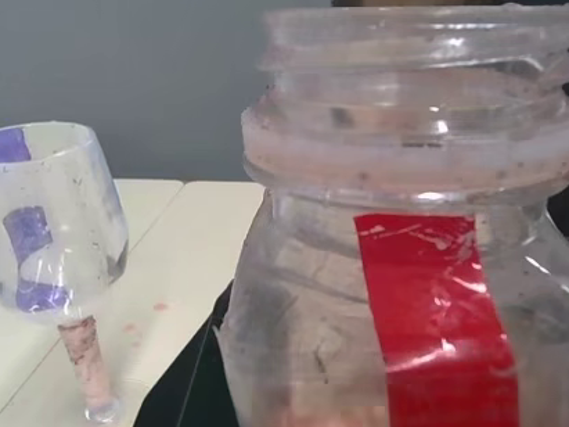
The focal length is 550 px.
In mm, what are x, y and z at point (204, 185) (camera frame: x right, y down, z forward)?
(-89, -32, 638)

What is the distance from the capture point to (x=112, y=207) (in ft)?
0.906

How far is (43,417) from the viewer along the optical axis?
340 millimetres

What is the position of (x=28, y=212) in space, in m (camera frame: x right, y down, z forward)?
(-0.108, 0.000, 0.244)

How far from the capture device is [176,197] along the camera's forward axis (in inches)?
24.15

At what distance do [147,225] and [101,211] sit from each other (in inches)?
11.68

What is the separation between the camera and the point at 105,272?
279 millimetres

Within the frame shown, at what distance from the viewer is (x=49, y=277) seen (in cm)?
26.1

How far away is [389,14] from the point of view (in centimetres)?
6.2

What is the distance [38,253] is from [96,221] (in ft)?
0.093

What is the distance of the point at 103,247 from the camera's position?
272 millimetres

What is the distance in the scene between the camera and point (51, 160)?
0.244 m

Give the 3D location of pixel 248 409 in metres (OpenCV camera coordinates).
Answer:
(-0.004, 0.023, 0.063)

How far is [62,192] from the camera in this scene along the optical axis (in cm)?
25.0
